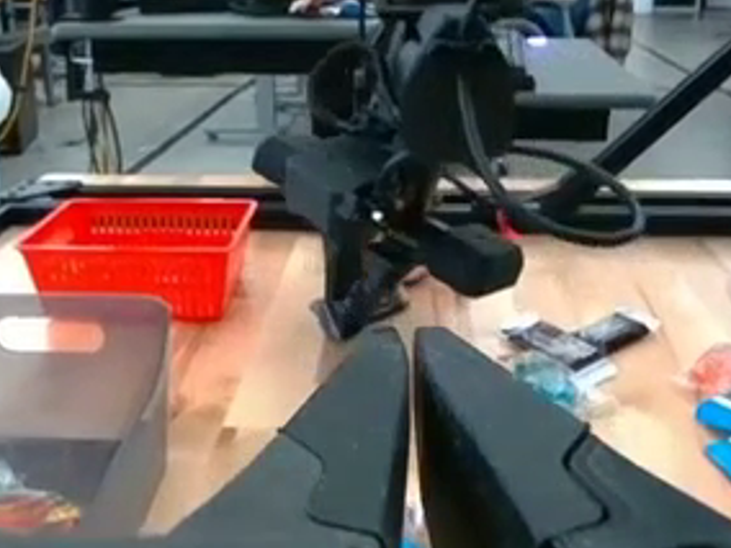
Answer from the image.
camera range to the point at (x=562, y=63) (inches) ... 49
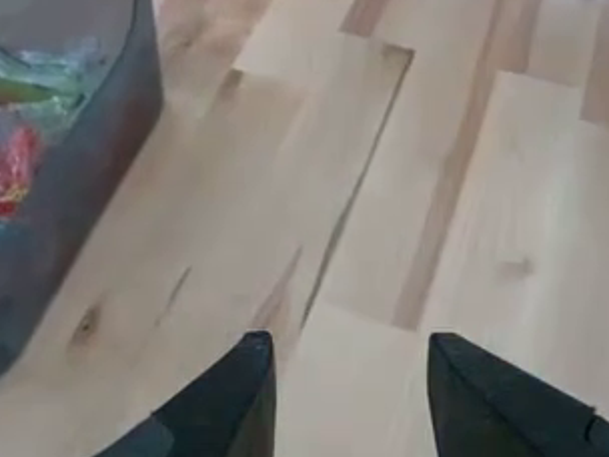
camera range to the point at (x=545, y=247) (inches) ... 11
